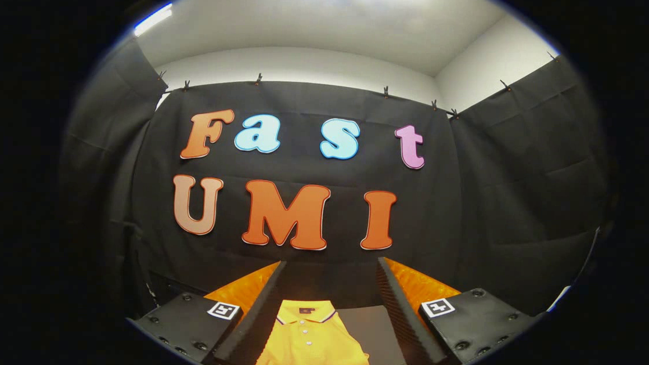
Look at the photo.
[request] Estimate how far from the lens the black wall cloth at (479,202) is.
[1] 793 mm
[2] 244 mm
[3] 440 mm
[reply] 1
[request] Say which is nearer to the lens: the plain white wall at (306,65) or pixel (410,111).
[1] pixel (410,111)
[2] the plain white wall at (306,65)
[reply] 1
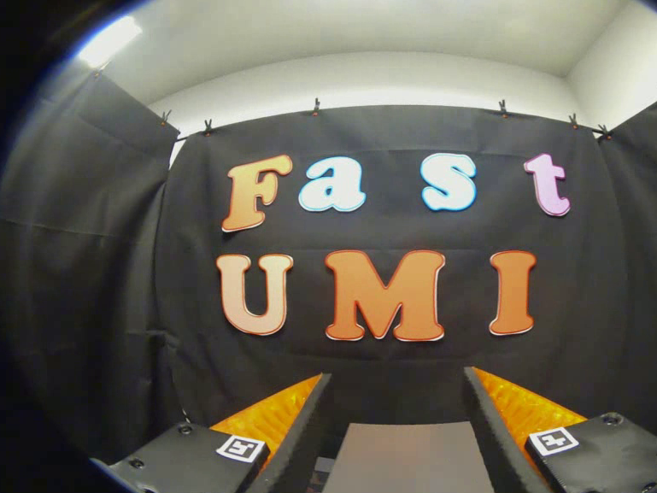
[request] Estimate how far from the lens pixel (242,121) is.
[1] 1786 mm
[2] 867 mm
[3] 421 mm
[4] 3681 mm
[reply] 2
[request] Say which is nearer to the lens: pixel (339,169) or pixel (507,213).
[1] pixel (507,213)
[2] pixel (339,169)
[reply] 1
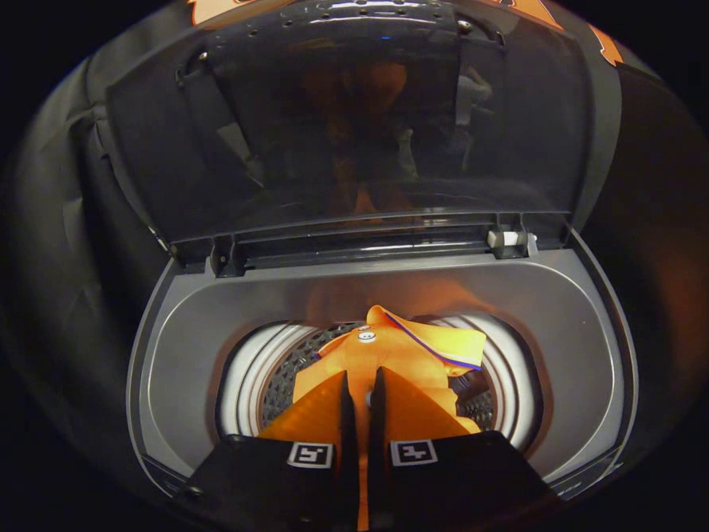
[request] Estimate how far from the lens the grey top-loading washing machine at (564,324) is.
[1] 146 mm
[2] 272 mm
[3] 78 mm
[reply] 1
[request] Say which is nearer to the lens: pixel (511,337) or pixel (466,162).
[1] pixel (466,162)
[2] pixel (511,337)
[reply] 1
